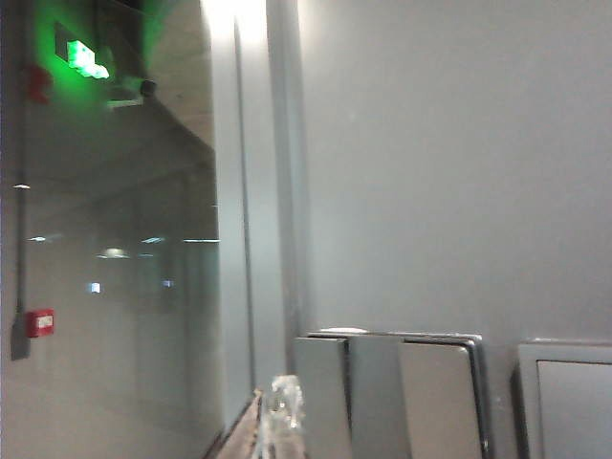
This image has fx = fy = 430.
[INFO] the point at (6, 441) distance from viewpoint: 135.9 centimeters
